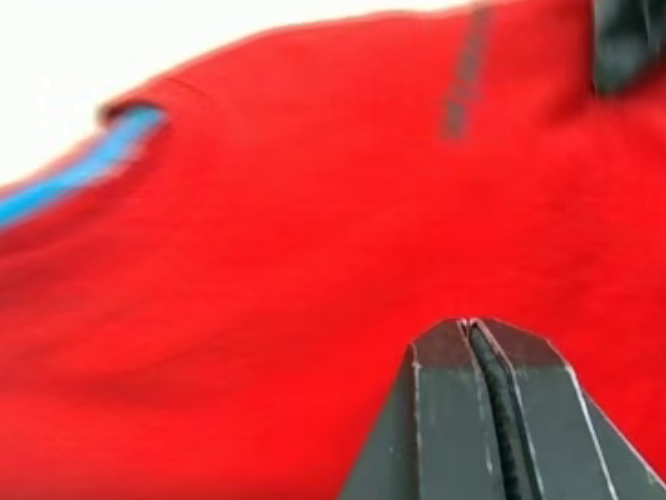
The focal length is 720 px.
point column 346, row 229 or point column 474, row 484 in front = Point column 474, row 484
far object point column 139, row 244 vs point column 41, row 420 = Point column 139, row 244
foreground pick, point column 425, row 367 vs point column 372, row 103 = Point column 425, row 367
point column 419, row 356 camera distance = 0.076 m
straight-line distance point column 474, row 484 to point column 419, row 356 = 0.018 m
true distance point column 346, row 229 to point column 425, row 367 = 0.076 m
